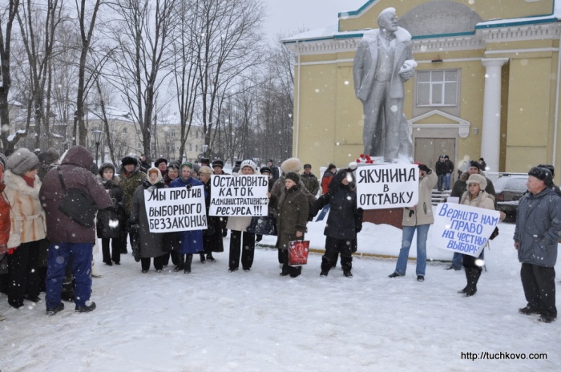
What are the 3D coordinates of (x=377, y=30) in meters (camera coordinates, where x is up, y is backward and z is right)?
(3.46, -10.84, 2.15)

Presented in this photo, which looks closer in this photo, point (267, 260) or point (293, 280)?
point (293, 280)

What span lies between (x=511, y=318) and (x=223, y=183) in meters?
4.75

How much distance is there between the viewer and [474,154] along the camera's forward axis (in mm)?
24250

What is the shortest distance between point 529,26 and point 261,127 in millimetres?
38188

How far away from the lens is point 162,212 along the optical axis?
7727 millimetres

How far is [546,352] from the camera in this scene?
476 centimetres

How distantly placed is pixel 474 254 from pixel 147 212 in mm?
4897

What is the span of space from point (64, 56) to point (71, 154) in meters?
22.9

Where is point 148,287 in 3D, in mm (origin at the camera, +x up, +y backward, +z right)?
(-1448, -6945, -1883)

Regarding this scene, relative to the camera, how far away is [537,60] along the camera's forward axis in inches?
867

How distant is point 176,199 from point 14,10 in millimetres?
10425

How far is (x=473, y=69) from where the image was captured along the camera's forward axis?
23953 millimetres

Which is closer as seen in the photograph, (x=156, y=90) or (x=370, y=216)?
(x=370, y=216)

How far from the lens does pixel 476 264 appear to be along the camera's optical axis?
673 cm

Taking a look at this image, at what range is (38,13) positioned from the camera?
25.4m

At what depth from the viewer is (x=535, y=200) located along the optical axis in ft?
18.9

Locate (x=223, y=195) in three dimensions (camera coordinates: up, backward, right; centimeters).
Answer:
(-16, -823, -96)

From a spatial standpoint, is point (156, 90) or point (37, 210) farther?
point (156, 90)

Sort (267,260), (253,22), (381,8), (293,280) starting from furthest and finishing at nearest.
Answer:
(253,22), (381,8), (267,260), (293,280)

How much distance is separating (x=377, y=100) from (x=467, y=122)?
15062 mm

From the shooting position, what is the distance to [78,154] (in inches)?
227

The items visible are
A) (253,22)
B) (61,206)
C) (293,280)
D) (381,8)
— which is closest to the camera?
(61,206)
